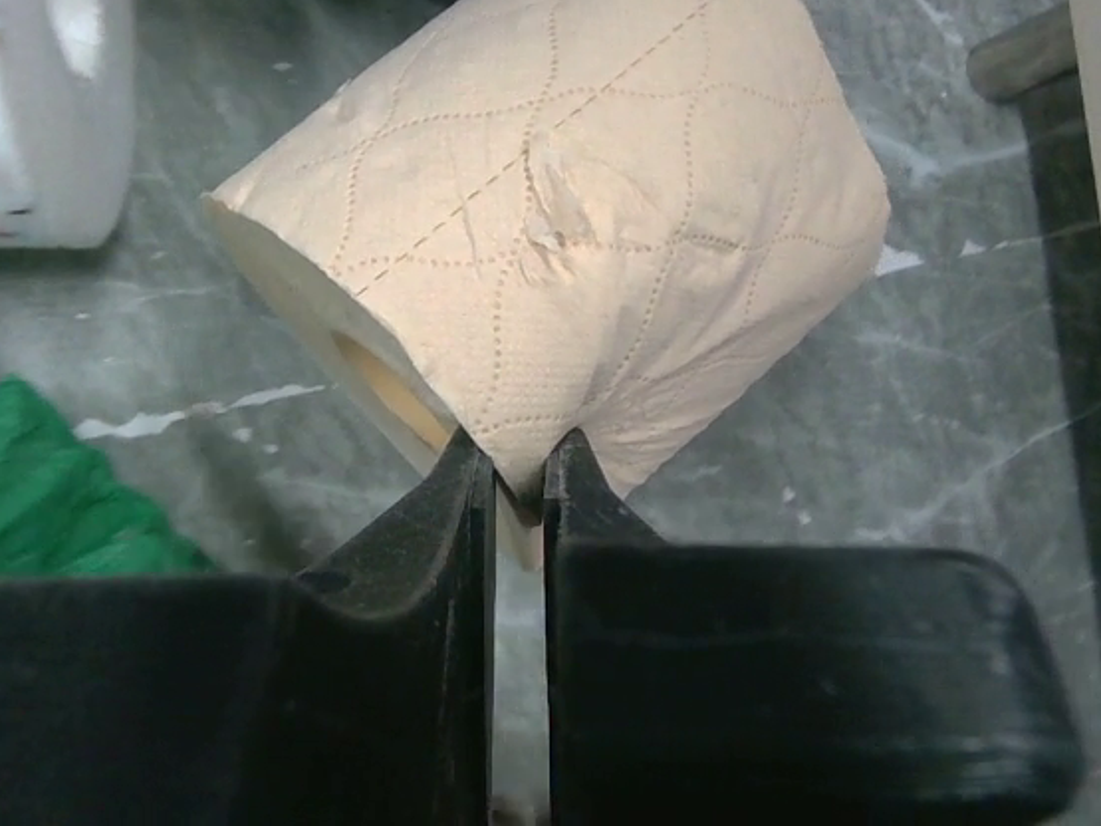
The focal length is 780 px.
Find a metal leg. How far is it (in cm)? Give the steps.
Position in the image: (1032, 52)
Endpoints: (1012, 29), (1038, 85)
Span in the image = √((1038 - 1012)² + (85 - 29)²) = 62 px
Actual span ≈ 2.2 cm
Depth = focal length × actual span / span in the image = 780 × 2.2 / 62 = 27.7 cm
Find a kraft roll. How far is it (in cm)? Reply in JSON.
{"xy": [600, 191], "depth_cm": 12.8}
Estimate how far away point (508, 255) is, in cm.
12.3
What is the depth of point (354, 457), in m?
0.23
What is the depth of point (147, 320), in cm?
21.4
